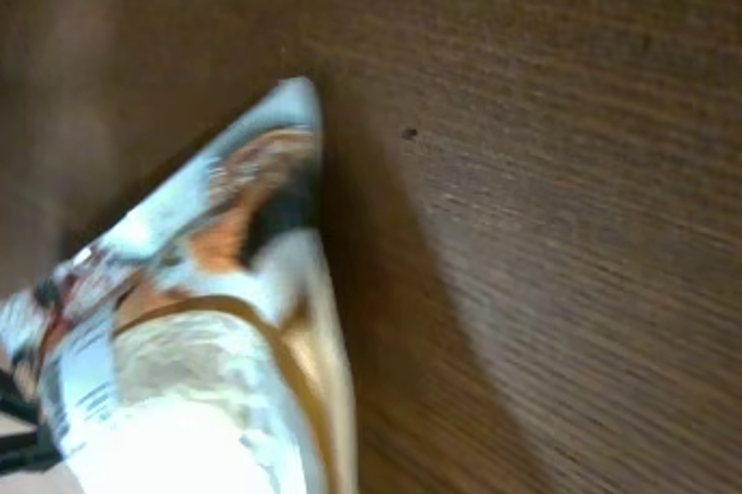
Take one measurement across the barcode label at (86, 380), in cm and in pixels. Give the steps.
Physical span ≈ 3.6 cm
Edge pixels: (86, 322), (86, 443)
Span in the image = 443 − 322 = 121 px
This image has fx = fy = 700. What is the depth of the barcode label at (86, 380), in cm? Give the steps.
Distance = focal length × physical span ÷ span in the image = 700 × 3.6 ÷ 121 = 20.8 cm
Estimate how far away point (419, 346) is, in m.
0.148
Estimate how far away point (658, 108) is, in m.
0.110
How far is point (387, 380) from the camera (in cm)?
15.5
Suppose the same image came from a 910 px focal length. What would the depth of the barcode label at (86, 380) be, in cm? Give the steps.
Distance = focal length × physical span ÷ span in the image = 910 × 3.6 ÷ 121 = 27.1 cm
